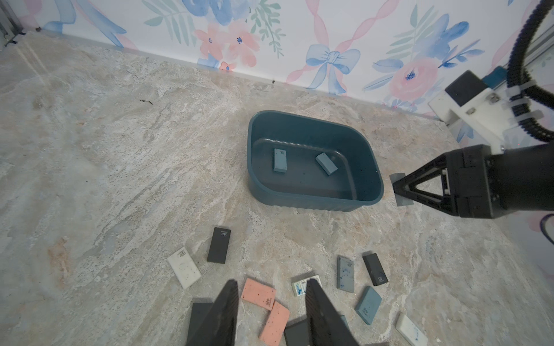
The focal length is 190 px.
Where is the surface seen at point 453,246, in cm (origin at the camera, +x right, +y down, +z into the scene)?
(37.2, 14.6, 41.5)

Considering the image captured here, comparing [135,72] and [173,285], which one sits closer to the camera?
[173,285]

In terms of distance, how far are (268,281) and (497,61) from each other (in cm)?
81.7

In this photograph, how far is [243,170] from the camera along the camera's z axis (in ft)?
1.17

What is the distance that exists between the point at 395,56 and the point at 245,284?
621 millimetres

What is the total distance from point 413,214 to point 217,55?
0.57m

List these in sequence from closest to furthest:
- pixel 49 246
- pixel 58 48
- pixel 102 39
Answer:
pixel 49 246
pixel 58 48
pixel 102 39

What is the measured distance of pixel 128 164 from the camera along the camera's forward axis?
11.86 inches

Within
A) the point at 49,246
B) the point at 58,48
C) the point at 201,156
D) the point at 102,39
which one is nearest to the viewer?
the point at 49,246

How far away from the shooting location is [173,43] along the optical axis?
1.467ft

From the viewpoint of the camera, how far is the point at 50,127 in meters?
0.29

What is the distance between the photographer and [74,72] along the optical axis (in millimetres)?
354

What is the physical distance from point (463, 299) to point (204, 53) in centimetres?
72.1

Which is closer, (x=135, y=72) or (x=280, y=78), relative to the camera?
(x=135, y=72)

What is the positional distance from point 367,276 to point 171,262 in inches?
11.94

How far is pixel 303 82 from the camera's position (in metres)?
0.56

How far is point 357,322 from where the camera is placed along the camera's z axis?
28.6cm

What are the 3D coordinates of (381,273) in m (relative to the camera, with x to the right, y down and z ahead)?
(0.174, 0.158, 0.326)

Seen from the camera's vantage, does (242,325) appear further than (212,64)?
No

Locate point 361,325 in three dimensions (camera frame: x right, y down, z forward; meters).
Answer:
(0.124, 0.211, 0.286)

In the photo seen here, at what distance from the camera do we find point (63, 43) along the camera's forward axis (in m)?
0.38

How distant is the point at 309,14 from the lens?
1.418 feet

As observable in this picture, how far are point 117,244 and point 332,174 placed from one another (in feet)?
1.22
